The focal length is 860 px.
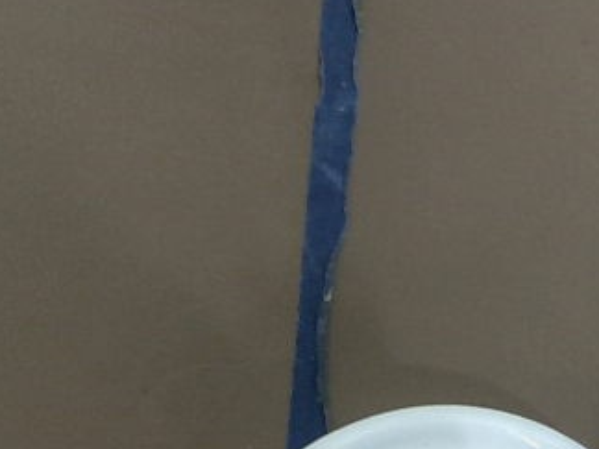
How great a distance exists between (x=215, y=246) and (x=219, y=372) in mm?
28

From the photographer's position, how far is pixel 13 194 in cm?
20.1

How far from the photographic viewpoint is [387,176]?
0.639 ft

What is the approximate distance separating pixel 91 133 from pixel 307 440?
8.4cm

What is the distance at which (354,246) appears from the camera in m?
0.20

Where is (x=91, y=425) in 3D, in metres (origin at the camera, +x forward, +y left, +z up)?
(0.199, 0.046, -0.045)

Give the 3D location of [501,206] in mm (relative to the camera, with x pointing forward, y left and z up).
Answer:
(193, -46, 4)

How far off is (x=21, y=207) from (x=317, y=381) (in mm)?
77

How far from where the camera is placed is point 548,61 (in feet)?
0.63

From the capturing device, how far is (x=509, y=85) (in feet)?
0.63

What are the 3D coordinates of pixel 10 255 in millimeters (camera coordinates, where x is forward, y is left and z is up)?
(201, 64, -7)

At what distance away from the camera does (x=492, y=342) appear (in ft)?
0.63

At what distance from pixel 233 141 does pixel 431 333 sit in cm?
6.2

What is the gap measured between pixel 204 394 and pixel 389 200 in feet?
0.20

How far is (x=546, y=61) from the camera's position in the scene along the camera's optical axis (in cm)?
19.2

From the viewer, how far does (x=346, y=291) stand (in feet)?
0.64

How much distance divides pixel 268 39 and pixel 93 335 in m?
0.08

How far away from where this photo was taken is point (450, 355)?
0.633 feet
